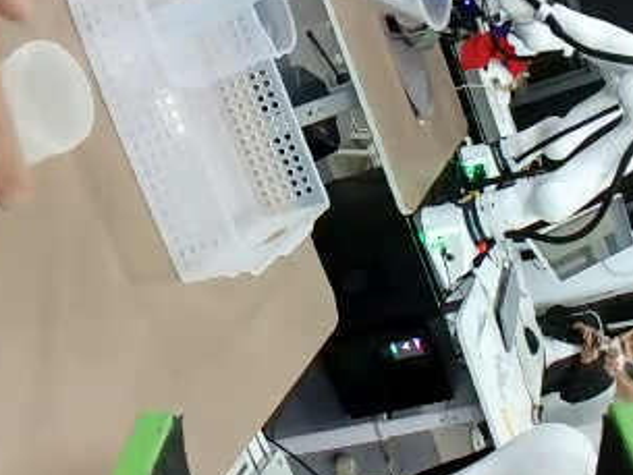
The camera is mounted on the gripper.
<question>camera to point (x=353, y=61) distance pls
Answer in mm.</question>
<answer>about 1691 mm</answer>
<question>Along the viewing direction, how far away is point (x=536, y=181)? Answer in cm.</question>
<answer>about 177.3 cm</answer>
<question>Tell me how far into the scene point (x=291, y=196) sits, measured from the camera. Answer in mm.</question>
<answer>about 787 mm</answer>
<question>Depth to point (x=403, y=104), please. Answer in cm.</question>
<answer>about 195.7 cm</answer>
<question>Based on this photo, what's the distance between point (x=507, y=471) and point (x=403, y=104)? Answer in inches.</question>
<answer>about 53.5 in</answer>
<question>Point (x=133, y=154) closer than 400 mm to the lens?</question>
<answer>nope</answer>
